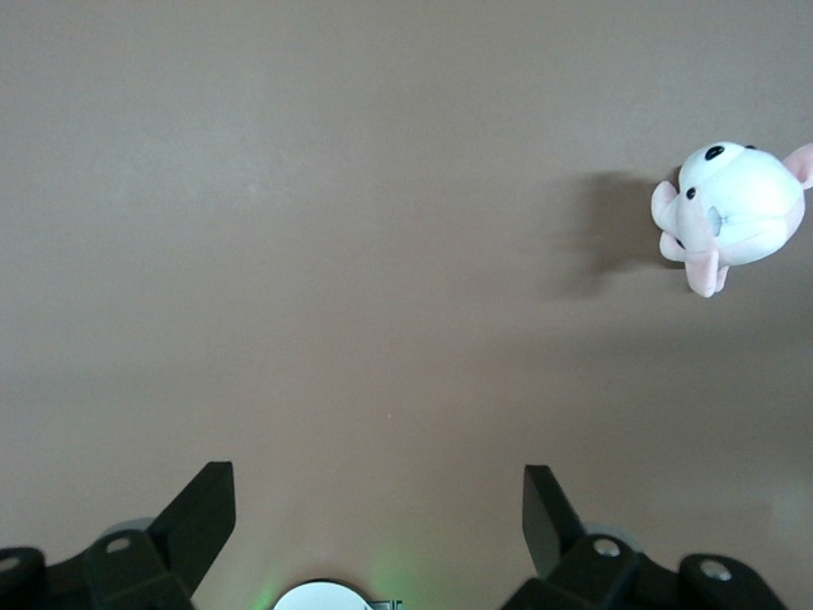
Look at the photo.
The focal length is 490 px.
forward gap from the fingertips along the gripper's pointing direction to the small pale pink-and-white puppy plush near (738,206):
0.271 metres
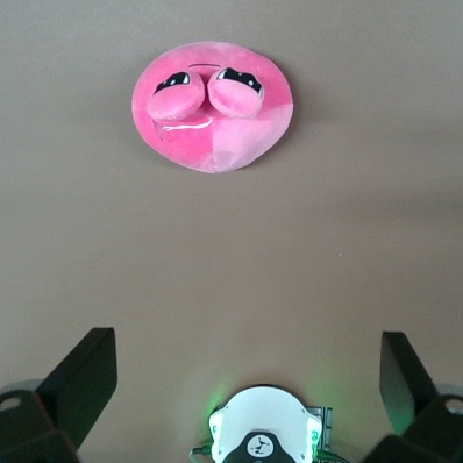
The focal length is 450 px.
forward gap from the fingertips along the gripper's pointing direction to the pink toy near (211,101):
0.298 metres
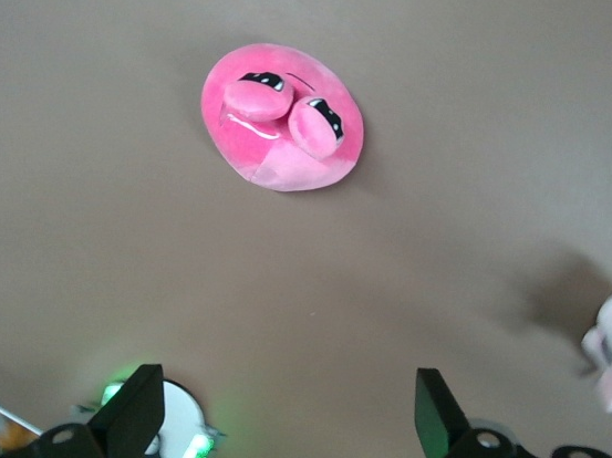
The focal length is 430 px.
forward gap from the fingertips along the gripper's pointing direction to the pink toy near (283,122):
0.256 metres
